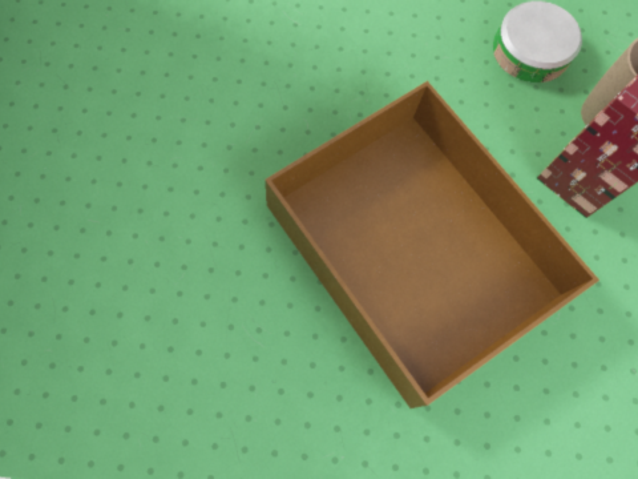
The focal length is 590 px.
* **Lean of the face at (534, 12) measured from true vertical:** 90°
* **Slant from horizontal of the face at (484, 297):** 0°
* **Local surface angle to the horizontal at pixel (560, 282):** 89°
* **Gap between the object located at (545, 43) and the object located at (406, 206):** 11.4 cm
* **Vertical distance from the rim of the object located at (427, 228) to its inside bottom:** 6.1 cm
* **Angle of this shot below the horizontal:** 71°
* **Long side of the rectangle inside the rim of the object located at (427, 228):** 23.1 cm
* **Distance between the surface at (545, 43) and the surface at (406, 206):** 23.1 cm
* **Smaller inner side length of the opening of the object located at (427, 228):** 18.0 cm
